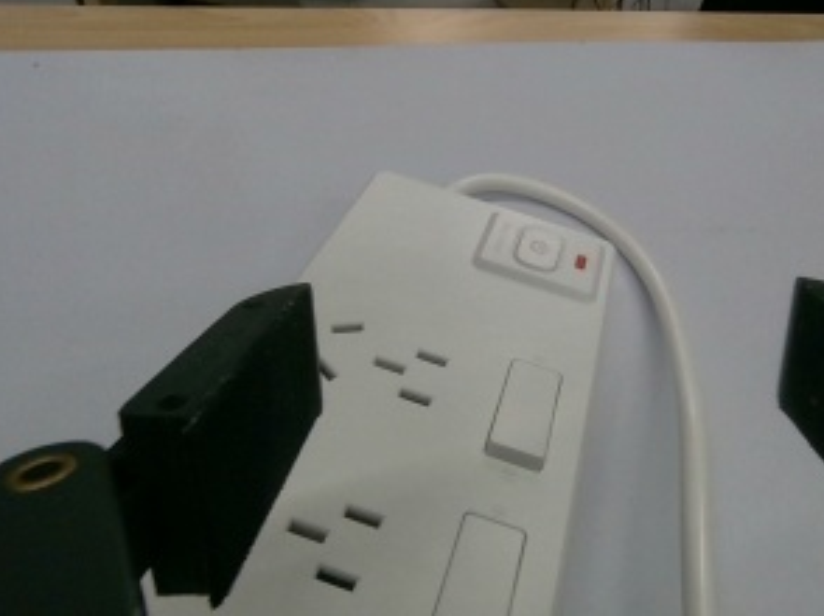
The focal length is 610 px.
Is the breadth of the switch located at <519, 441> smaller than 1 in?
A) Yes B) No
A)
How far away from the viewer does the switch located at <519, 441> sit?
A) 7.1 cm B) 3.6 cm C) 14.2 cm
C)
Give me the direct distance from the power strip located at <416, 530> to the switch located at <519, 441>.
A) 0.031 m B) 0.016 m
A)
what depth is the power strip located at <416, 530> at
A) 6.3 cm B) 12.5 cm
B)
